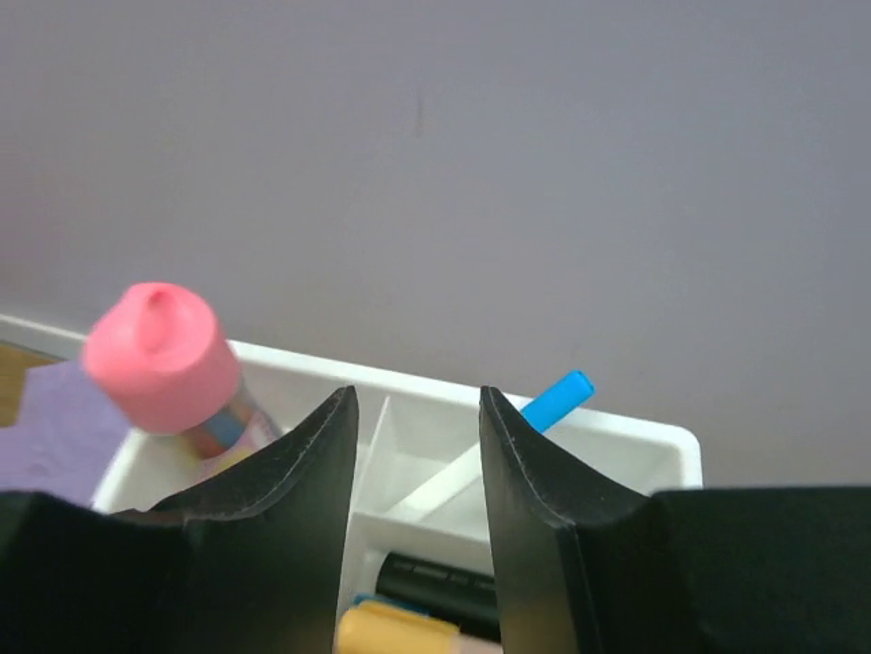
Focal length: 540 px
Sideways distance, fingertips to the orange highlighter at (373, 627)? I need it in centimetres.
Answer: left by 1.8 centimetres
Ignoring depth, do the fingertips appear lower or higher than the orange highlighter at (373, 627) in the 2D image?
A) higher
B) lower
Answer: A) higher
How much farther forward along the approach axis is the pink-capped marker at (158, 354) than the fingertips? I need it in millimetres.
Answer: 17 millimetres
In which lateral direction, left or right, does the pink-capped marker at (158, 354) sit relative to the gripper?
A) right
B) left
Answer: B) left
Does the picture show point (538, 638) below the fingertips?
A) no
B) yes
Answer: B) yes
